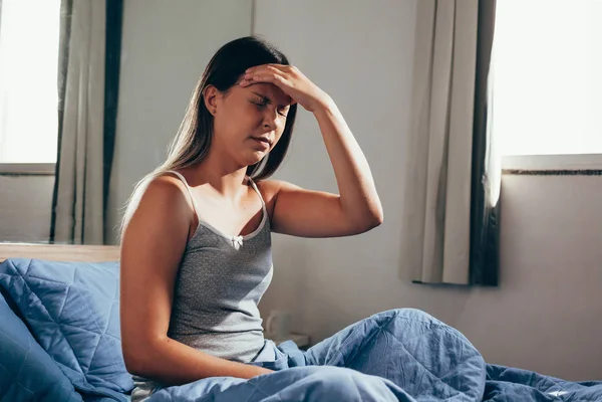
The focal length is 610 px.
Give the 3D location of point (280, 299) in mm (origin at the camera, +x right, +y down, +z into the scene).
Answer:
(-95, 454, 2816)

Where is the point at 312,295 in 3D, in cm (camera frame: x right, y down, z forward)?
(5, 42, 274)

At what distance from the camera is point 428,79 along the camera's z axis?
2436mm

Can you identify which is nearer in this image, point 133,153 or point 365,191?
point 365,191

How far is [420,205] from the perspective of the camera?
243cm

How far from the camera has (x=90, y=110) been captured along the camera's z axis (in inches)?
77.7

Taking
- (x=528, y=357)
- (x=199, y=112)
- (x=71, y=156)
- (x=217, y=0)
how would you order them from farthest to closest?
(x=217, y=0), (x=528, y=357), (x=71, y=156), (x=199, y=112)

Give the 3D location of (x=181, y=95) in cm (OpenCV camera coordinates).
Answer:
(-49, -43, 249)

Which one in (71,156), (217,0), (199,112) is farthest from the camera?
(217,0)

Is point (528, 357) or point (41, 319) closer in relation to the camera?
point (41, 319)

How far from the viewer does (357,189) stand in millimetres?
1310

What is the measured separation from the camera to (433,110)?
2.40 meters

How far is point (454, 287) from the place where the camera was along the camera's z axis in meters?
2.40

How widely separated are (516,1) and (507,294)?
3.75ft

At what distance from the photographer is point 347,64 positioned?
106 inches

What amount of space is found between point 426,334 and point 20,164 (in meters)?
1.22

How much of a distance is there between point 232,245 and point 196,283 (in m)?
0.10

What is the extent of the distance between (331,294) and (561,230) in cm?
99

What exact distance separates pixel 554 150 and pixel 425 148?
0.48 meters

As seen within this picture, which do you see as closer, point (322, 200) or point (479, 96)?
point (322, 200)

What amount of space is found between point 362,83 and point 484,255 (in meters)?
0.91

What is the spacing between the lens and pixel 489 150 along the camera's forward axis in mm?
2268

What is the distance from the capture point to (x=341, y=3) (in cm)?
274
